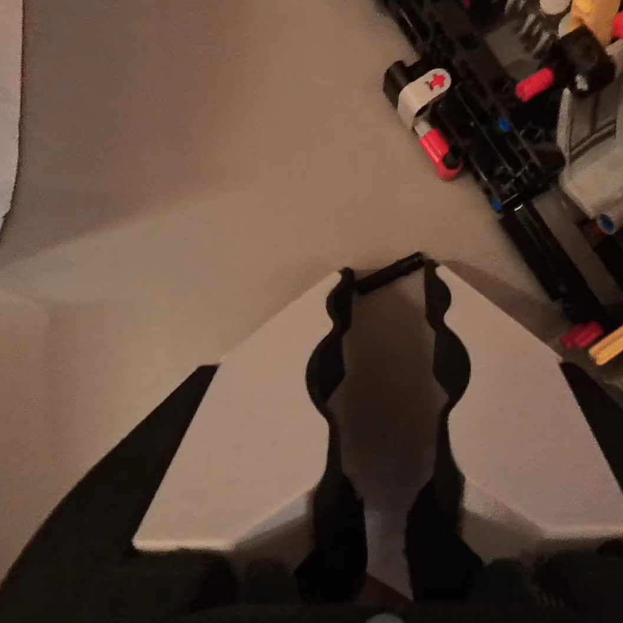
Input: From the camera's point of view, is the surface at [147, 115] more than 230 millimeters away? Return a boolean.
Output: false
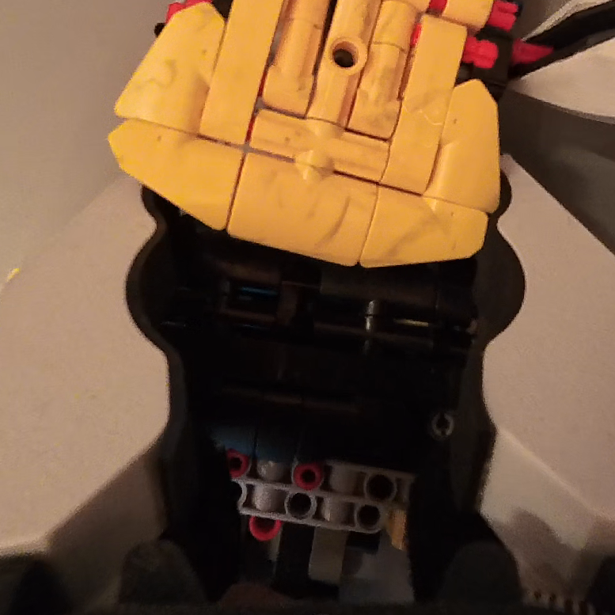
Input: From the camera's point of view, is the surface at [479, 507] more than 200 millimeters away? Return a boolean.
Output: false
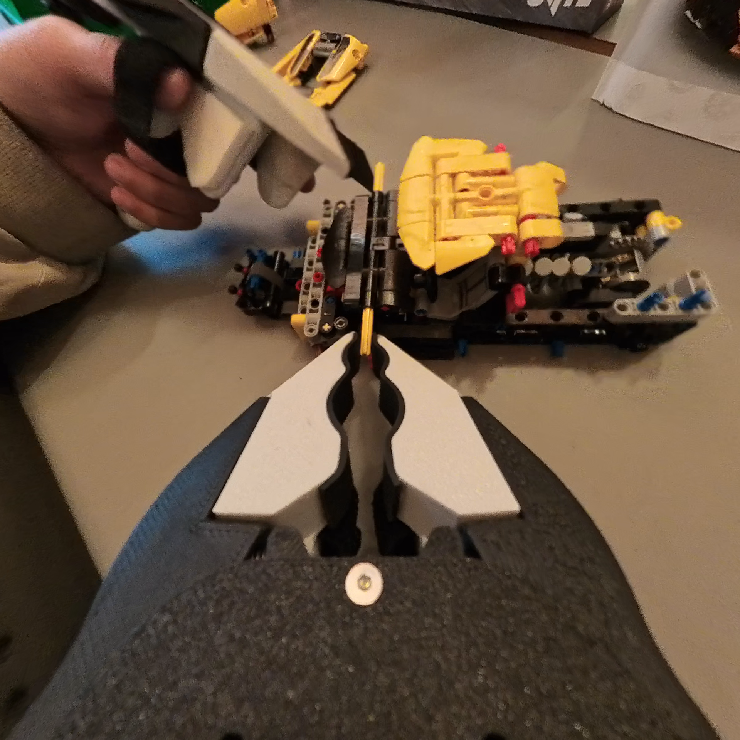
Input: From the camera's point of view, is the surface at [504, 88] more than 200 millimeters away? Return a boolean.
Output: true
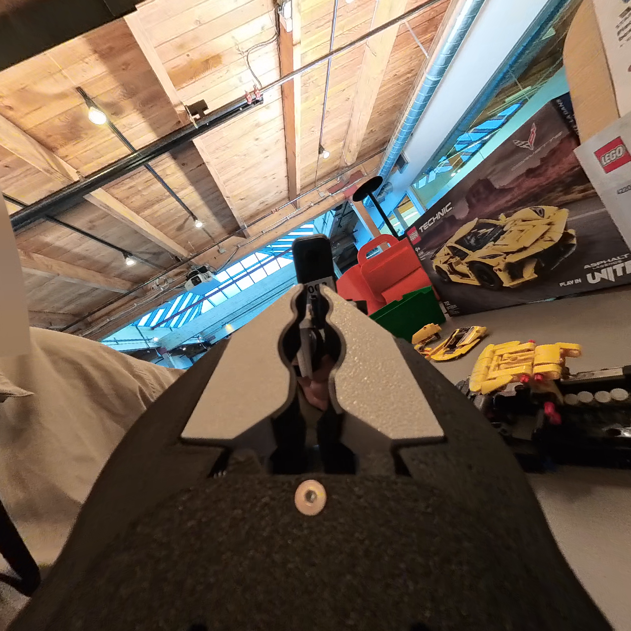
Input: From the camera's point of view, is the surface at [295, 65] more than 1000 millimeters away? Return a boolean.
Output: true
